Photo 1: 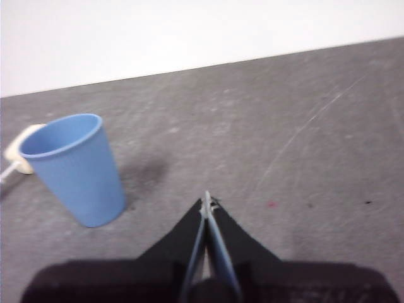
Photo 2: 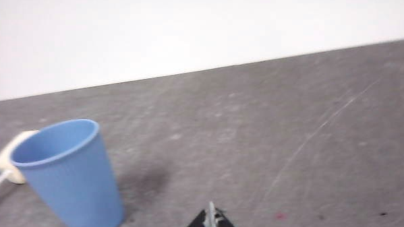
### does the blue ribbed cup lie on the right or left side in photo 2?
left

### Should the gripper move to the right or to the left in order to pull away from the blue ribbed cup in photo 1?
right

